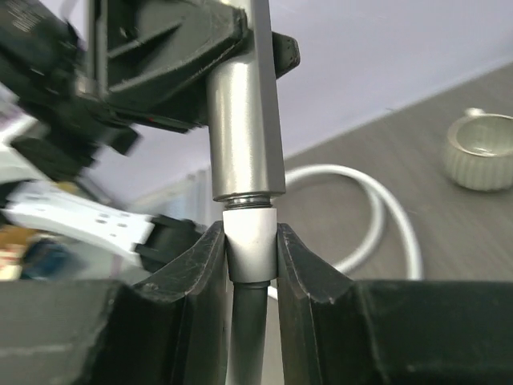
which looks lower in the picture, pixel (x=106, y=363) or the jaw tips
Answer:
pixel (x=106, y=363)
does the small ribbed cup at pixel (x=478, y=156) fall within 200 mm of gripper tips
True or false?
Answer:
false
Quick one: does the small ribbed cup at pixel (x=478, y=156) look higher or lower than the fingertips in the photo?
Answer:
higher
